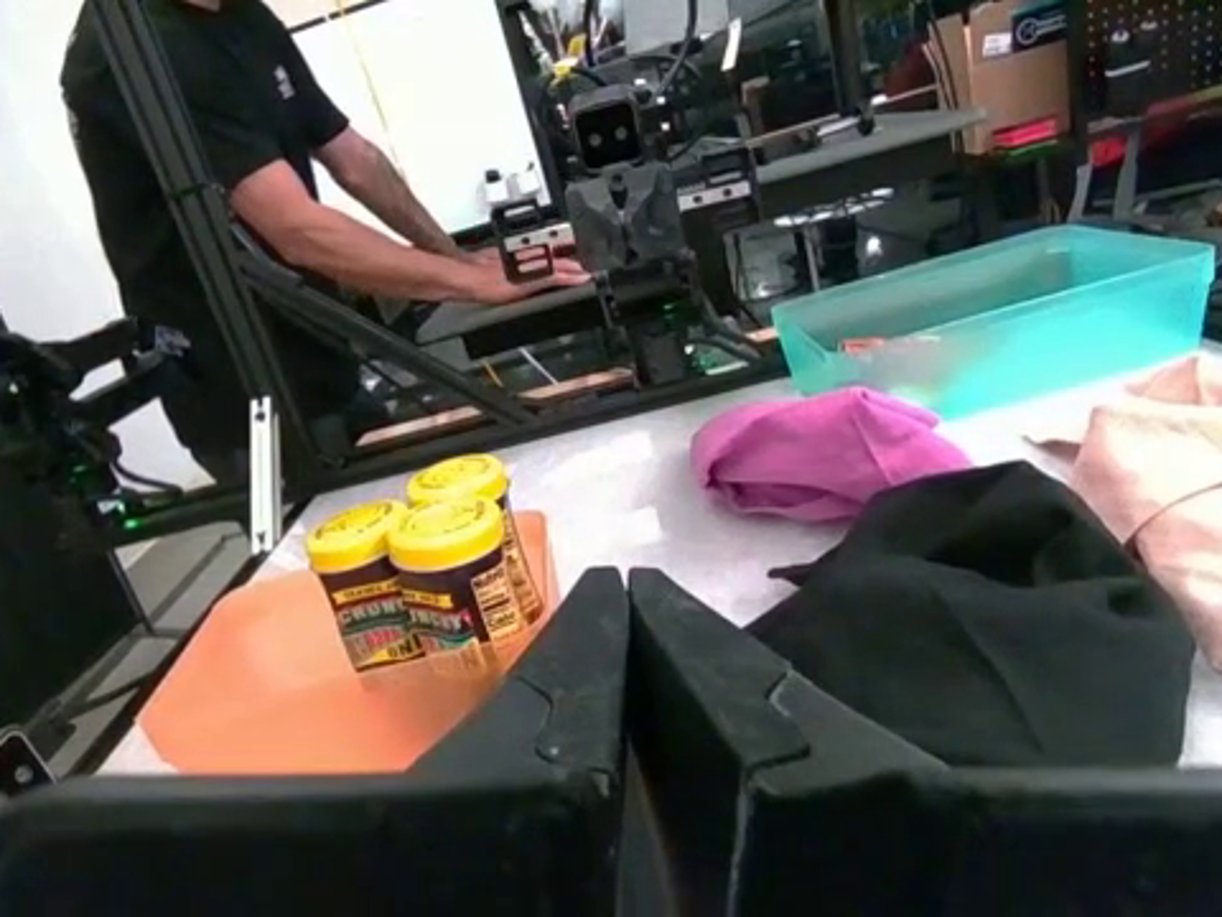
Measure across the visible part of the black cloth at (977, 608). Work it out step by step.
Actual size ≈ 15.2 cm
Endpoints: (850, 533), (1183, 729)
Size in pixels = √((1183 − 850)² + (729 − 533)²) = 386 px
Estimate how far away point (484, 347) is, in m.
1.159
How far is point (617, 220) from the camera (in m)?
0.547
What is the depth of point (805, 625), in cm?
31.5
